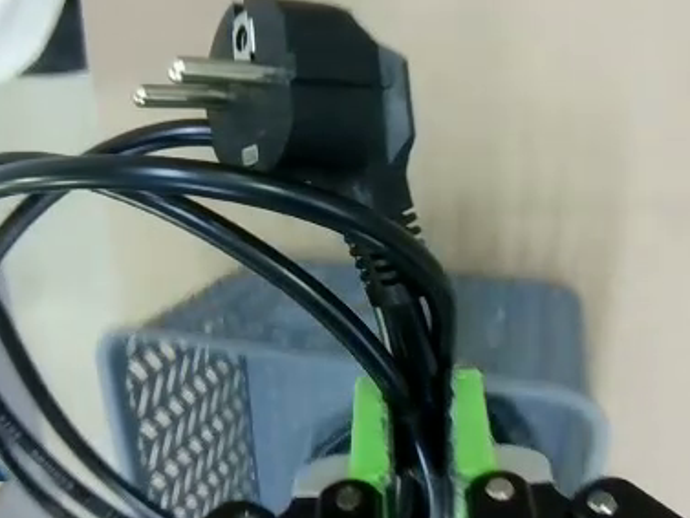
Looking at this photo, what's the depth of pixel column 53, row 121?
A) 145.3 centimetres
B) 100.6 centimetres
Answer: A) 145.3 centimetres
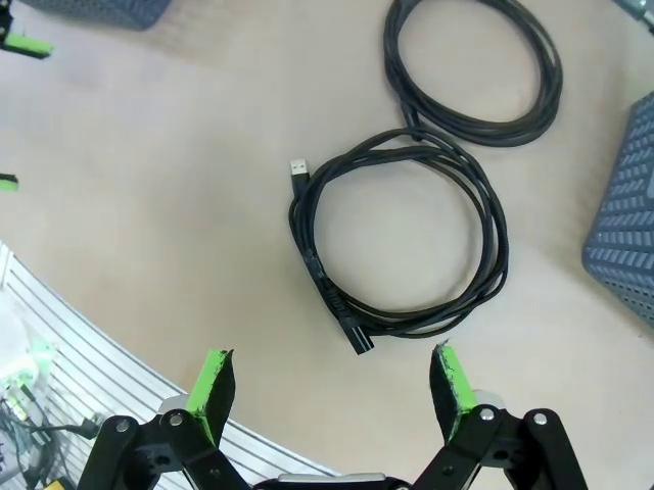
Looking at this photo, what's the depth of the metal USB plug at column 298, row 167?
A) 29.8 centimetres
B) 17.2 centimetres
C) 51.5 centimetres
Answer: A) 29.8 centimetres
